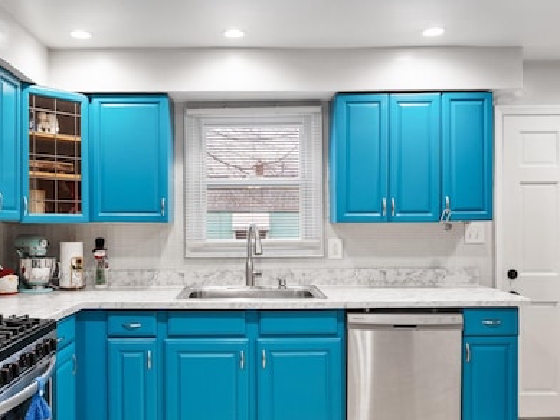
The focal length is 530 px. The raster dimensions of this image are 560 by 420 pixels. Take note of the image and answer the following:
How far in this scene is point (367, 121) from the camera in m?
3.39

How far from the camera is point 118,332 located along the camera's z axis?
2882mm

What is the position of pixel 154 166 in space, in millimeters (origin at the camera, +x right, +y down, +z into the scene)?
(-788, -275, 3289)

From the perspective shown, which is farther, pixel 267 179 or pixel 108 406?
pixel 267 179

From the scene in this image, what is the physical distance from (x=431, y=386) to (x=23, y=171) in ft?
8.43

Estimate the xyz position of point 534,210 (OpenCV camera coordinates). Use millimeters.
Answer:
(1720, 8, 3761)

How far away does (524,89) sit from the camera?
12.4 feet

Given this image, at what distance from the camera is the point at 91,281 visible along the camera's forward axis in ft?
11.6

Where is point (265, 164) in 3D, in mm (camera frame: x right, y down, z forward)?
(-106, -313, 3696)

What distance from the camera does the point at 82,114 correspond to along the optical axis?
10.6 feet

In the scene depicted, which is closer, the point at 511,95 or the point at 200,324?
the point at 200,324

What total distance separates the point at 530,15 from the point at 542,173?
4.07 ft

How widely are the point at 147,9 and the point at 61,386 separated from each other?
1.94 m

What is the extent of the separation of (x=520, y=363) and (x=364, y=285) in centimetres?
119

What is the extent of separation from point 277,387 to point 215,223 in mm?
1232

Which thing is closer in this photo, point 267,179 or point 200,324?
point 200,324

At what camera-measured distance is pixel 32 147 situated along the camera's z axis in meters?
3.02

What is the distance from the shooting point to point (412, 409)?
2940mm

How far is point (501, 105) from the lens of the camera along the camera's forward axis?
3.74m

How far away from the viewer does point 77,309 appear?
2727 mm

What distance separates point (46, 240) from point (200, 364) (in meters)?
1.37
